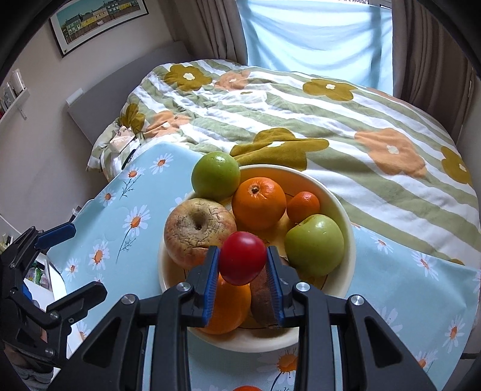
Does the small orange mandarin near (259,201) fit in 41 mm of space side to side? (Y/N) N
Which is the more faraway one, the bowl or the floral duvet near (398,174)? The floral duvet
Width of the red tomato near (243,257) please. About 30 mm
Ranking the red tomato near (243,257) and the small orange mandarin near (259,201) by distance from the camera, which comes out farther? The small orange mandarin
